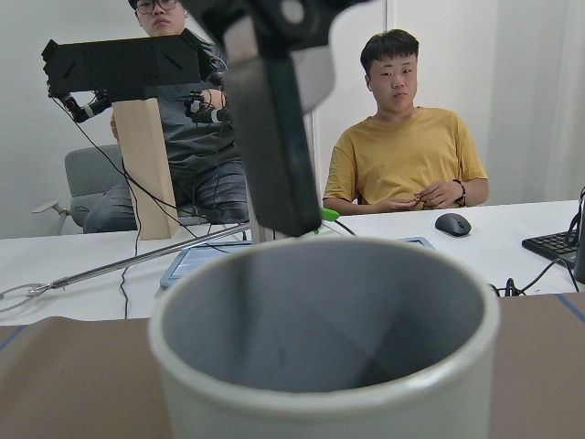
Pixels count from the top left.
**Question:** Find the difference in distance from the camera, the point at (425, 234) versus the point at (546, 330). A rough figure will do.
**Answer:** about 58 cm

**Question:** Does the point at (238, 131) lie beyond 5 cm of the camera? Write 1 for yes and 0 for no.
**Answer:** 1

**Question:** What's nearer the camera in this picture, the point at (478, 16) or the point at (27, 348)?
**Answer:** the point at (27, 348)

**Question:** Depth reading at the point at (271, 58)? A rough figure will do.
**Answer:** about 11 cm

**Question:** Taking depth into account, what's the distance between the point at (478, 16) and the point at (546, 330)? A rough figure will do.
**Answer:** about 219 cm

